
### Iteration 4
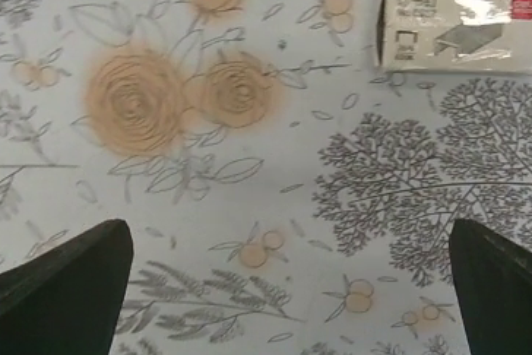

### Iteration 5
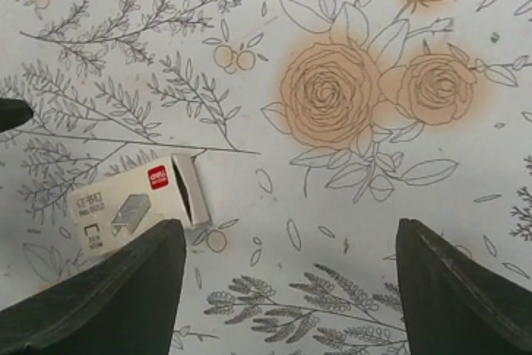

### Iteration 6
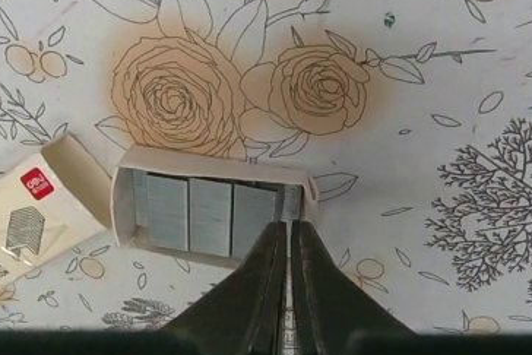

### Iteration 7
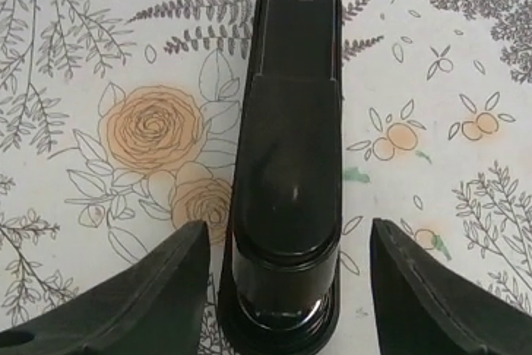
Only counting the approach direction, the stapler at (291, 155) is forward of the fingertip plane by 1.5 centimeters.
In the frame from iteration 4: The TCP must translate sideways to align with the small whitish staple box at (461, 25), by 5.8 centimeters to the right.
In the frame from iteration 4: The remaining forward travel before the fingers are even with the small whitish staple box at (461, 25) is 7.9 centimeters.
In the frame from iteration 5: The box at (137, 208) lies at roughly 23.3 centimeters from the camera.
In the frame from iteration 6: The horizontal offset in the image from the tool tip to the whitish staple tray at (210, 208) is 2.3 centimeters to the left.
